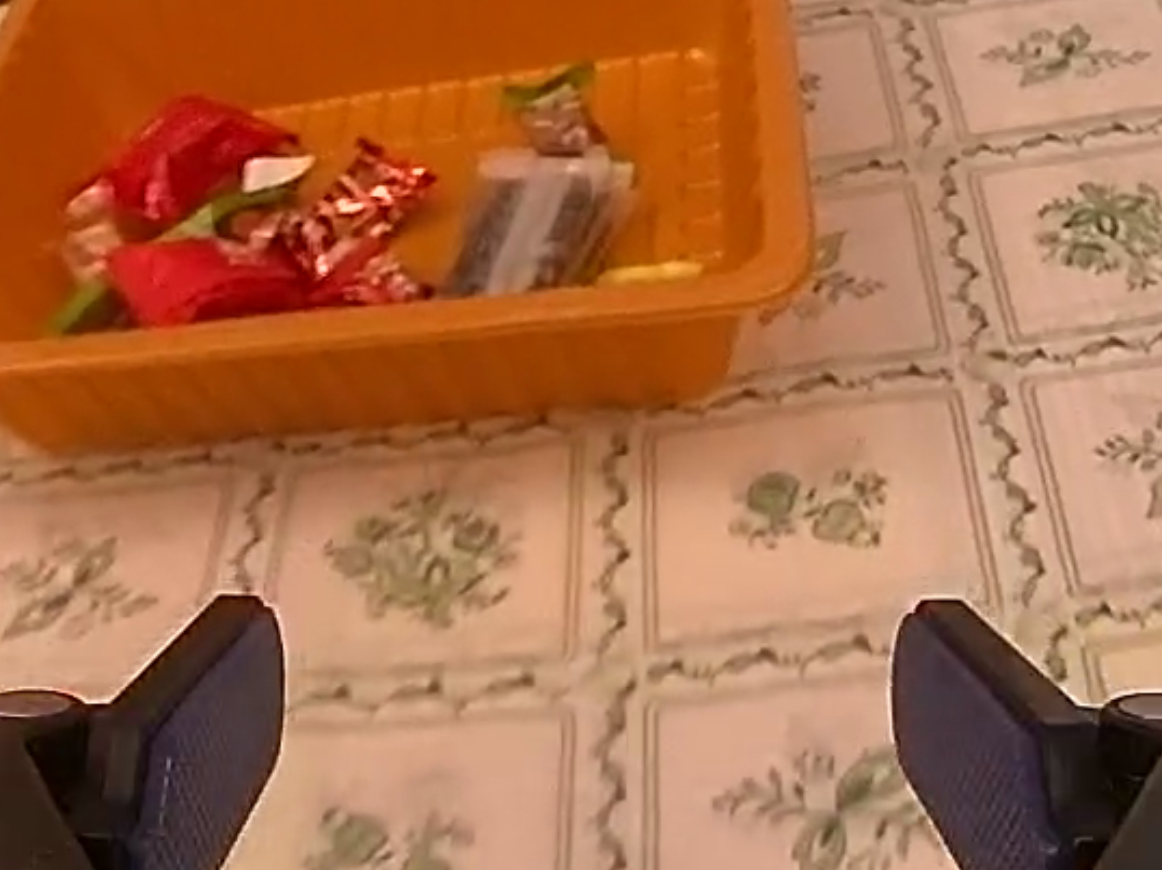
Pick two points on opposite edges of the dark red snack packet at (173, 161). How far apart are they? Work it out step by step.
True size: about 5.5 cm
Endpoints: (112, 200), (249, 114)
Size in pixels = sqrt((249 - 112)^2 + (200 - 114)^2) = 162 px
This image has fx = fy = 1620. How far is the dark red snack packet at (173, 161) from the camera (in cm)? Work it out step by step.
Distance = focal length * true size / size in pixels = 1620 * 5.5 / 162 = 55.0 cm
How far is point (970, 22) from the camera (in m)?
0.549
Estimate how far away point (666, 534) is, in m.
0.406
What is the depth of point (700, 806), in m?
0.343
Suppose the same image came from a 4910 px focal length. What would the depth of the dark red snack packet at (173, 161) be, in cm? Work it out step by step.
Distance = focal length * true size / size in pixels = 4910 * 5.5 / 162 = 166.7 cm
